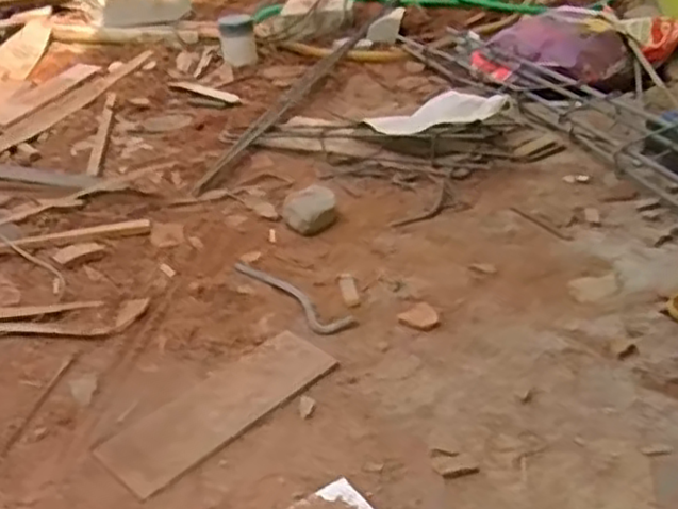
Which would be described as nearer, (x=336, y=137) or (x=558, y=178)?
(x=558, y=178)

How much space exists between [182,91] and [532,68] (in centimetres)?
83.9

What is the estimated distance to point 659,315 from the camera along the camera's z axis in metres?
1.012

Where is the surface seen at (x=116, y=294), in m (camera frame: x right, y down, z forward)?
(-0.321, 0.057, 1.079)

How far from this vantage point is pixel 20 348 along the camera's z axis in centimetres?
98.5

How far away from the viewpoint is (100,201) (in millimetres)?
1315

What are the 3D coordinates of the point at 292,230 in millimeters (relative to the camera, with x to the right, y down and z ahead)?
(-78, -39, 1252)

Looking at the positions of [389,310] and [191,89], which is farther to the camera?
[191,89]

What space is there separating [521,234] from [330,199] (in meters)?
0.312

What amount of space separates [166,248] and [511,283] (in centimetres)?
52.7

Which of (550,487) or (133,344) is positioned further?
(133,344)

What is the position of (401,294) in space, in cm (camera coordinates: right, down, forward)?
(8.9, 5.7, 108.3)

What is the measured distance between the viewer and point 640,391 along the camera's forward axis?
2.914ft

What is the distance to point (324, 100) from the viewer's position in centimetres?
178.1

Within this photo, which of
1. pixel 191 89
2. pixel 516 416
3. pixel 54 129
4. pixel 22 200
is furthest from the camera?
pixel 191 89

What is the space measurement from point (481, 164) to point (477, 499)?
2.561 feet

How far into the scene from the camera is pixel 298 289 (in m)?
1.097

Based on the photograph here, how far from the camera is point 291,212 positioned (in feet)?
4.062

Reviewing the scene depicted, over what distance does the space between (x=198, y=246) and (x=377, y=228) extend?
0.296 meters

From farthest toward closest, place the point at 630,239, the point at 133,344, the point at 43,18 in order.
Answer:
the point at 43,18 > the point at 630,239 > the point at 133,344

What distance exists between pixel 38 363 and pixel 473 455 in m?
0.552

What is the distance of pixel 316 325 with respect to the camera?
3.349ft

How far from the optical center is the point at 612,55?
5.626 feet
